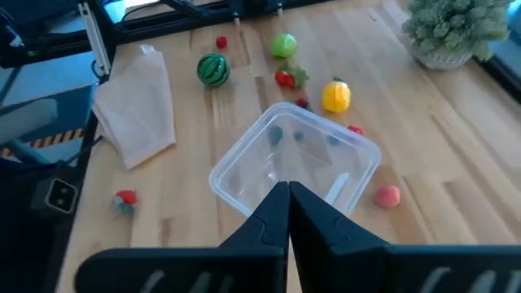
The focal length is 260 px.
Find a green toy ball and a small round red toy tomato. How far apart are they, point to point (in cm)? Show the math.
Green toy ball: at (212, 66), depth ≈ 49.3 cm
Small round red toy tomato: at (221, 41), depth ≈ 59.4 cm
Offset across the image ≈ 8.7 cm
Depth offset = 59.4 − 49.3 = 10.1 cm
Total distance = √(offset across the image² + depth offset²) = √(8.7² + 10.1²) = 13.3 cm
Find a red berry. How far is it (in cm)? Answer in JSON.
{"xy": [127, 194], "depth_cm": 39.1}
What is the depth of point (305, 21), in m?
0.615
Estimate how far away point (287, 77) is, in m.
0.499
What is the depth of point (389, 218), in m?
0.348
